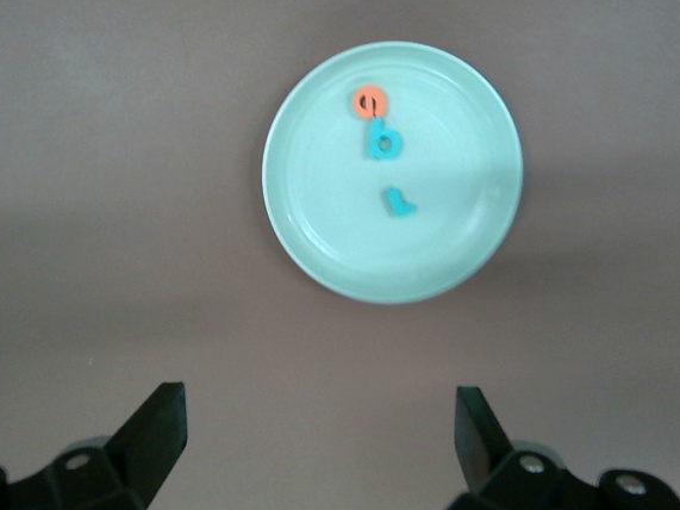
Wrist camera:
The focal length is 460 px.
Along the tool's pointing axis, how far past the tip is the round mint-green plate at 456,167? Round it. 22 cm
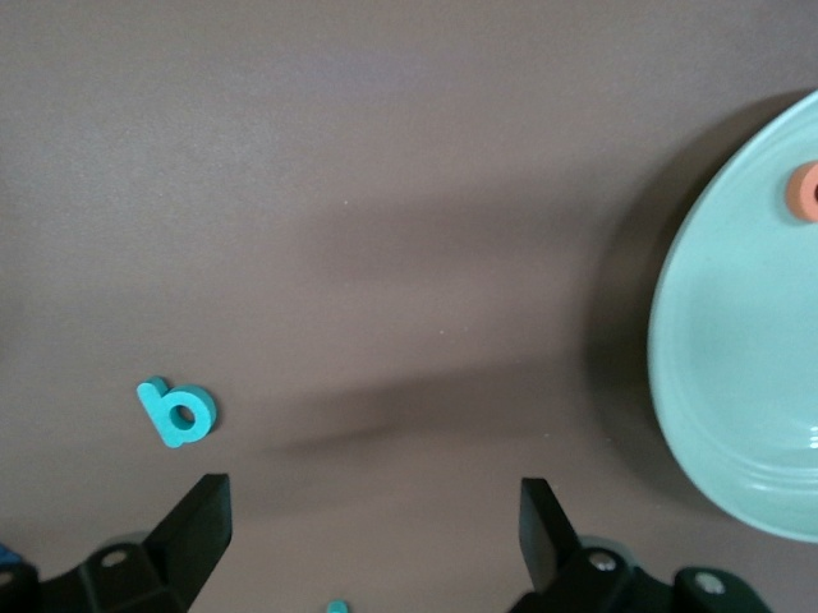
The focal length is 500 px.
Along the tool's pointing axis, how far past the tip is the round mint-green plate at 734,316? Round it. 5 cm
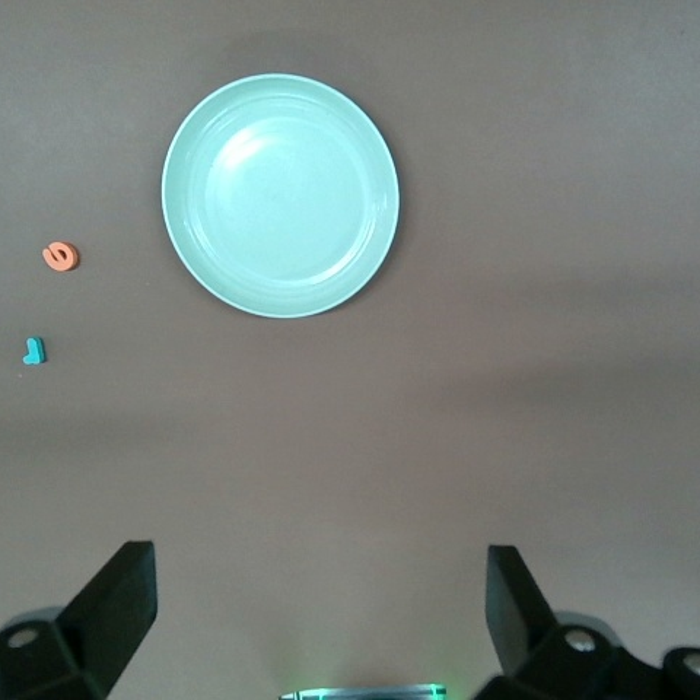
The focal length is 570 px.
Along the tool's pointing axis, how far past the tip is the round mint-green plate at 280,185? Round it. 35 cm
